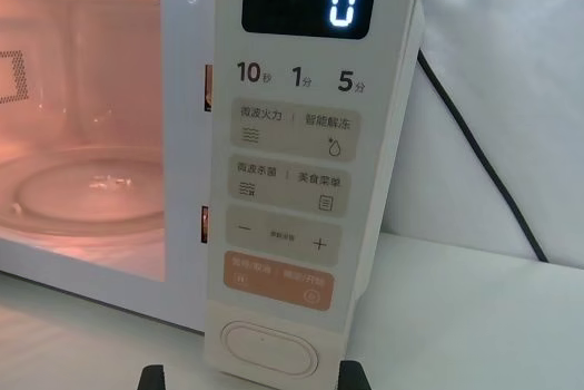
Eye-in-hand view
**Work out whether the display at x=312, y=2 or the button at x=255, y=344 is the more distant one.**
The button

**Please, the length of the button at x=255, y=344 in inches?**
2.2 inches

